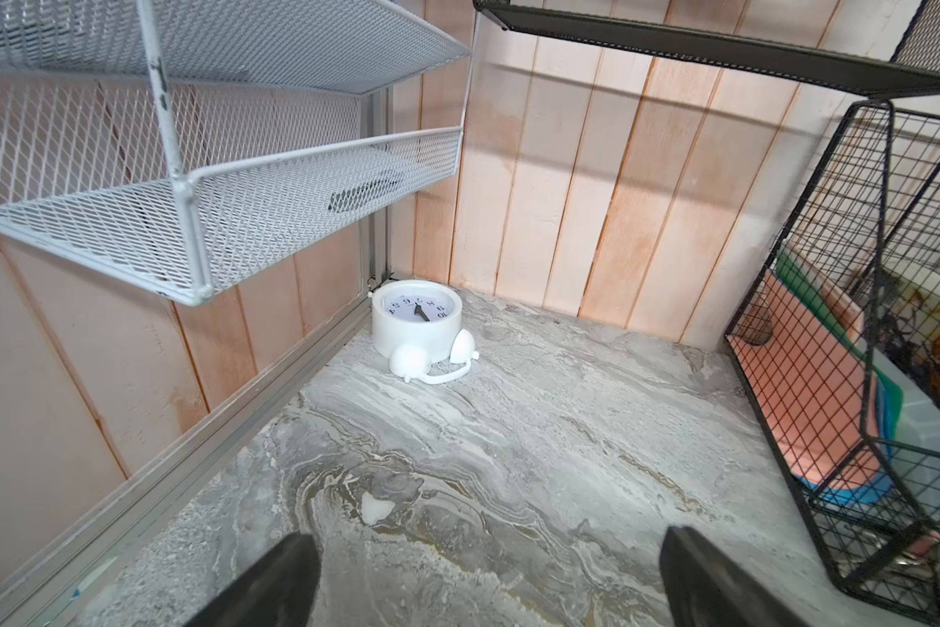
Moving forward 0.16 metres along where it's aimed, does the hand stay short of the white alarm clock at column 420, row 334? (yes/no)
Yes.

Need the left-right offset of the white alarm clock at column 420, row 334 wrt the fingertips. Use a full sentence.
Relative to the jaws, the side-to-side position of the white alarm clock at column 420, row 334 is 0.061 metres left.

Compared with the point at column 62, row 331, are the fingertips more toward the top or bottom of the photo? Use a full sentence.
The fingertips are nearer the bottom of the photo than the point at column 62, row 331.

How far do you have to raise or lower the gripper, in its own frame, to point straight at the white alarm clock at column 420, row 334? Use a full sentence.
The up/down offset of the white alarm clock at column 420, row 334 from the tool axis, in the tool frame, is 0.059 metres down.

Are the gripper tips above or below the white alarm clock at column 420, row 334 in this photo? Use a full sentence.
In the photo, the gripper tips are below the white alarm clock at column 420, row 334.

